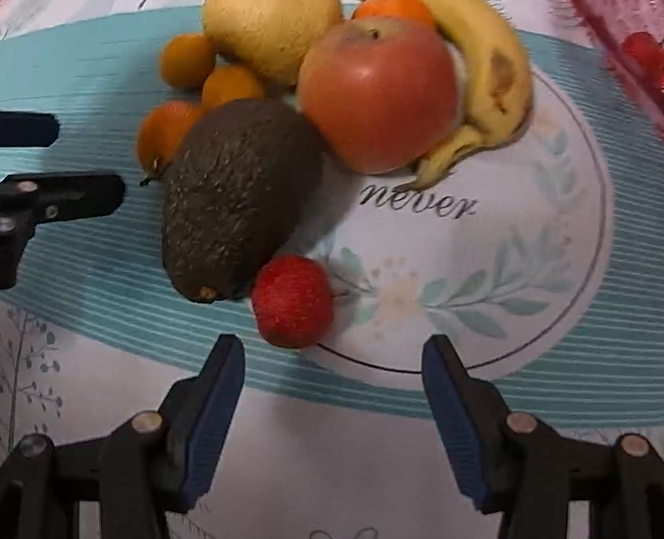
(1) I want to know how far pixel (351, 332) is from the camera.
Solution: 0.164 metres
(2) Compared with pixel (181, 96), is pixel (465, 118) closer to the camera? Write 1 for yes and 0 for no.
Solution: 1
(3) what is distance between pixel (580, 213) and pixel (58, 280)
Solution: 0.267 metres
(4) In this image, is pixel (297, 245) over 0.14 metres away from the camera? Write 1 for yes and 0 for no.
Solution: 1
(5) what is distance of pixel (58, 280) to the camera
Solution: 0.181 metres
